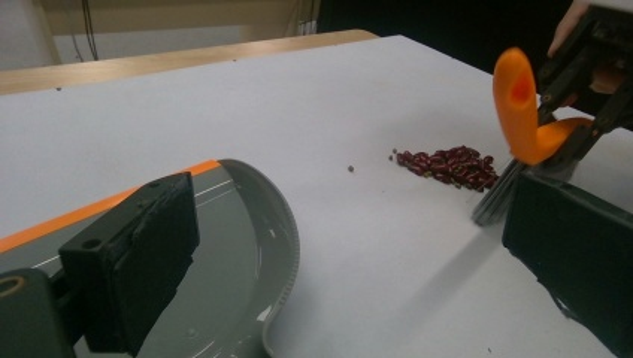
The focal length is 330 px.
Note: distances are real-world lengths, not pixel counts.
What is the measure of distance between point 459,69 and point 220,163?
490mm

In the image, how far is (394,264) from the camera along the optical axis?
0.22 m

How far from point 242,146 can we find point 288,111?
86 millimetres

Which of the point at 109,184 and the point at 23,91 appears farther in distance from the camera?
the point at 23,91

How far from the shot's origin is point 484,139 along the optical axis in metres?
0.38

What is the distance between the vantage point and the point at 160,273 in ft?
0.24

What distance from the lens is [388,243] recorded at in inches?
9.21

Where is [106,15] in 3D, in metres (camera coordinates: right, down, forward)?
(-0.816, -0.637, 1.249)

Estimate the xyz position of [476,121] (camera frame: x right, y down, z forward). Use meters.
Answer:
(0.208, -0.075, 0.419)

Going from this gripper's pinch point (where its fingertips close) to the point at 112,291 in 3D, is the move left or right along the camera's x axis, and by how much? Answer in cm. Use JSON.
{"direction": "left", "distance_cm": 4.7}

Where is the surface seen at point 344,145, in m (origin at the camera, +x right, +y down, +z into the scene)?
(0.027, -0.034, 0.324)

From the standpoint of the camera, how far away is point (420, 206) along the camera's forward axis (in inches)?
10.67

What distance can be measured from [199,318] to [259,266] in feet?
0.15

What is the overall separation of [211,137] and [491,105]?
0.40 metres

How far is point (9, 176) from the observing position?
0.23 m

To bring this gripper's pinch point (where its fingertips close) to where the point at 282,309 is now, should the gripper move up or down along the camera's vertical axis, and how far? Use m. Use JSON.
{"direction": "down", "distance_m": 0.067}

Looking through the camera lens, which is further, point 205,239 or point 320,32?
point 320,32

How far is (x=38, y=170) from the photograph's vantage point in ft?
0.77

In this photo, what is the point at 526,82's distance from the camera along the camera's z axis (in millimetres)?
181

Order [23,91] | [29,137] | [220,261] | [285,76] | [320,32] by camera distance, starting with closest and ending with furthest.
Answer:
1. [220,261]
2. [29,137]
3. [23,91]
4. [285,76]
5. [320,32]

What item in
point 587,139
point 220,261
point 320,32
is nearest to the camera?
point 220,261

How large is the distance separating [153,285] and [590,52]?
317mm

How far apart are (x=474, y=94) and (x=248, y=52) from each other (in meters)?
0.35

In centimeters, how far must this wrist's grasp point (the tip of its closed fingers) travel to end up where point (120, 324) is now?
7.3

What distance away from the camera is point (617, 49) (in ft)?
0.76

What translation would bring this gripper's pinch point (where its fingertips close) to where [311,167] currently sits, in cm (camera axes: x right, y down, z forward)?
(-1.4, -1.7, 17.4)

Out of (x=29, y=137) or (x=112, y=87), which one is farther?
(x=112, y=87)
